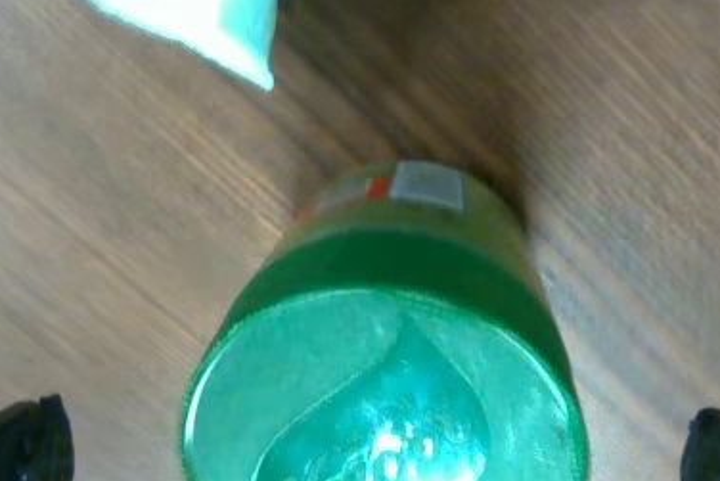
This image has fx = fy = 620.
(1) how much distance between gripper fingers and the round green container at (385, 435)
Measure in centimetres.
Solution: 0.6
